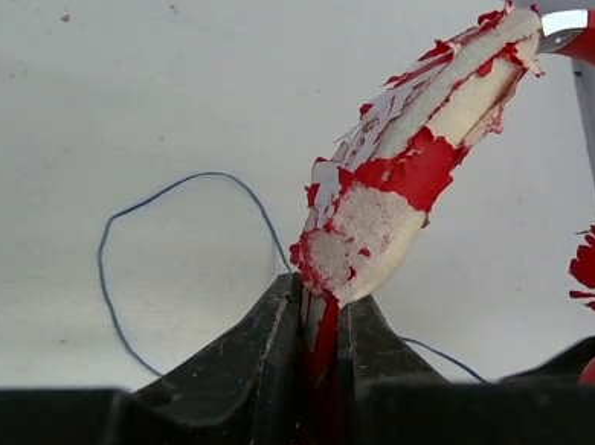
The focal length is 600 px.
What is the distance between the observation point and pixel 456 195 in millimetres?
646

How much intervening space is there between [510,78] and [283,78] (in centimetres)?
44.9

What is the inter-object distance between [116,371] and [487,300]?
1.265 feet

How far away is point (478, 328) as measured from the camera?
610mm

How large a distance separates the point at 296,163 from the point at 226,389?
47.7 cm

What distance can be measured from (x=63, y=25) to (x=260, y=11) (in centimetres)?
18.3

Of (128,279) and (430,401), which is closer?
(430,401)

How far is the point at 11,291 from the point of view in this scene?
41.0 centimetres

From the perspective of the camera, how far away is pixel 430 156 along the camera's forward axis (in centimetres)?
12.8

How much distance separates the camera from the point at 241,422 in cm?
6.9

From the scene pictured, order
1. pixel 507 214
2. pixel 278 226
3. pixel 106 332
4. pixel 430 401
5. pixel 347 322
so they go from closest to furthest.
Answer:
1. pixel 430 401
2. pixel 347 322
3. pixel 106 332
4. pixel 278 226
5. pixel 507 214

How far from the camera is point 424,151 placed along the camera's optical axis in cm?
12.8

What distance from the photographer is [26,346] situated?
0.405 metres

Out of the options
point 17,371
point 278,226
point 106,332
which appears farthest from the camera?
point 278,226

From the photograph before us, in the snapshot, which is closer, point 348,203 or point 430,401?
point 430,401

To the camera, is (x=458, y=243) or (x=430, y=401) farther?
(x=458, y=243)

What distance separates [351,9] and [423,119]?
54.8 centimetres

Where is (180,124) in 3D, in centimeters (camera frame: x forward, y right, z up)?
(50.3, -9.5, 8.1)

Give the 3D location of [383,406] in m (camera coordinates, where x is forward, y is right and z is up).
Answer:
(0.040, 0.006, -0.012)

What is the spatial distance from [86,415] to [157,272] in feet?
1.426

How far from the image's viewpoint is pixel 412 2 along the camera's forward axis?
0.692m

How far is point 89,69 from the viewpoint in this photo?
47.7cm

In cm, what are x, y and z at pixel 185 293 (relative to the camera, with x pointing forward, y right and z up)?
(46.8, -8.5, -5.4)
